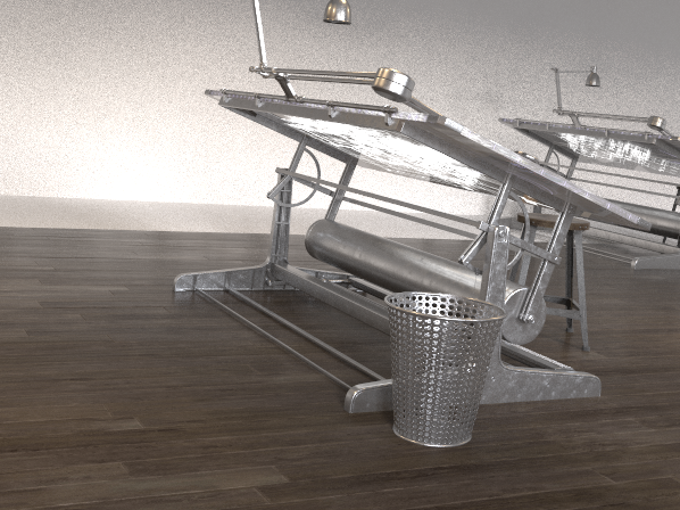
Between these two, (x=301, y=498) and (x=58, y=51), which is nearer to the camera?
(x=301, y=498)

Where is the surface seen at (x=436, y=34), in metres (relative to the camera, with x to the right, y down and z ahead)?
(0.85, -1.94, 8.75)

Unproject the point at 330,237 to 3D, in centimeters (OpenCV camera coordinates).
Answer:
(-4, -8, 453)

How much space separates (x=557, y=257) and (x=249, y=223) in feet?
13.2

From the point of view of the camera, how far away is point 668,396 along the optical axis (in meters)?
3.60

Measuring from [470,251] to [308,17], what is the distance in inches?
211

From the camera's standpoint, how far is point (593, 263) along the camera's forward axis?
6.81 m

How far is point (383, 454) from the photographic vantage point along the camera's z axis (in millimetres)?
2746

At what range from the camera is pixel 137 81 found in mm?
7656

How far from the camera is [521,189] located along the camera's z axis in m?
3.29

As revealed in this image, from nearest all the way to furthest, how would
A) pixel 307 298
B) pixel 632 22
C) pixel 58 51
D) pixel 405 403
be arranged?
pixel 405 403 → pixel 307 298 → pixel 58 51 → pixel 632 22

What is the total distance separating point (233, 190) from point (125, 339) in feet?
15.0

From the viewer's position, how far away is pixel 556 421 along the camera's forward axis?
3181 mm

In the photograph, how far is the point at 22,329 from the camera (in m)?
3.67

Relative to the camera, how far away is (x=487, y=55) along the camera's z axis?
9026mm

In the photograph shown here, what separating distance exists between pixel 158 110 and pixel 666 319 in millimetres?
4328

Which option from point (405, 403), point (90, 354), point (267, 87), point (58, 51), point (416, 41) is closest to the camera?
point (405, 403)

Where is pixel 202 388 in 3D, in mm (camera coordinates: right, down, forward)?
(-421, 407, 3176)

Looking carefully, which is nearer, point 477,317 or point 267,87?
point 477,317

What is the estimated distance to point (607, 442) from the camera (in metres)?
3.03

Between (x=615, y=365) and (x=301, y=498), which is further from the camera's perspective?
(x=615, y=365)

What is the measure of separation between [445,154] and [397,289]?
3.25ft

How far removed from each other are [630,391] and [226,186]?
5030mm
